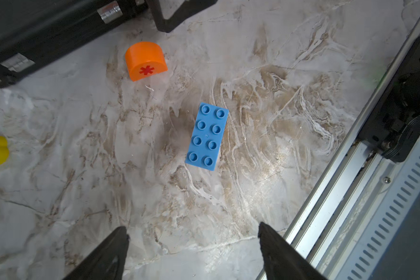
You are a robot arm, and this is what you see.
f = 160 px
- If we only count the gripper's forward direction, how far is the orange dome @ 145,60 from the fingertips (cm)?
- 20.5cm more.
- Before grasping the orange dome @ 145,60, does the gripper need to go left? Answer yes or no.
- yes
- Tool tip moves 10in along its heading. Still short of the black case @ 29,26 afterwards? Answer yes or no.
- no
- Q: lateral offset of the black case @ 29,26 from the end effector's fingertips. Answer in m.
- Roughly 0.227m left.
